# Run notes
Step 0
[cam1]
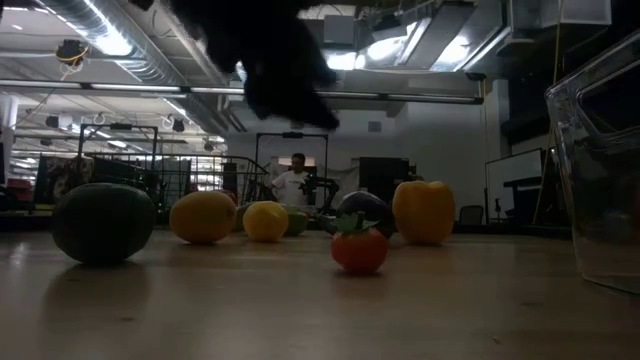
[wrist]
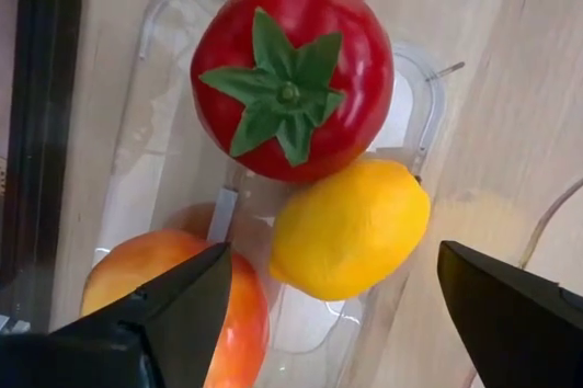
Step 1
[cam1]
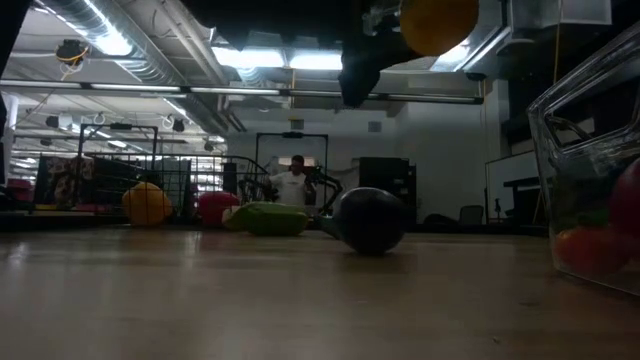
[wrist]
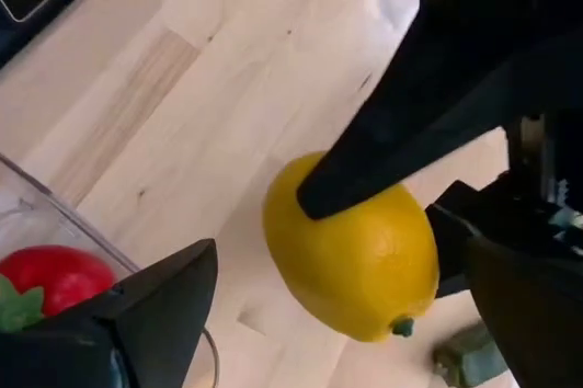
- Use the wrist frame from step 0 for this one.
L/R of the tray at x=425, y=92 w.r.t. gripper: right
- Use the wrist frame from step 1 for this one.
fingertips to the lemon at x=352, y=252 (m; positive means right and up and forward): (+0.003, +0.007, -0.009)
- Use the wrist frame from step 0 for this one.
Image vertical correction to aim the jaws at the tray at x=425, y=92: up
